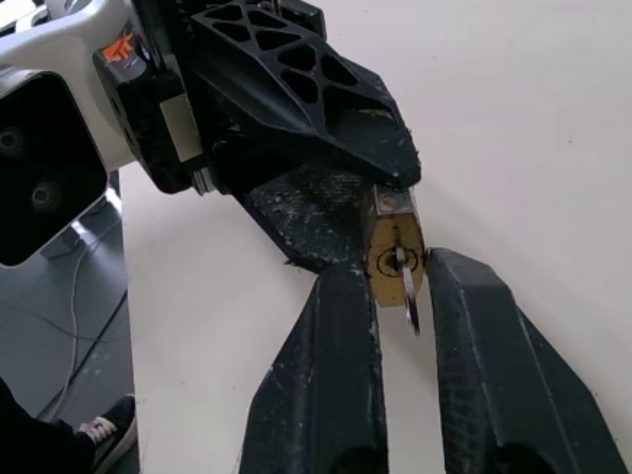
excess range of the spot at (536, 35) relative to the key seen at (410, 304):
23.9 centimetres
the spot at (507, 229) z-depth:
24.4 centimetres
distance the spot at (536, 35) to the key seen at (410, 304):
30.0 centimetres
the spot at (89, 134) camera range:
15.9 centimetres
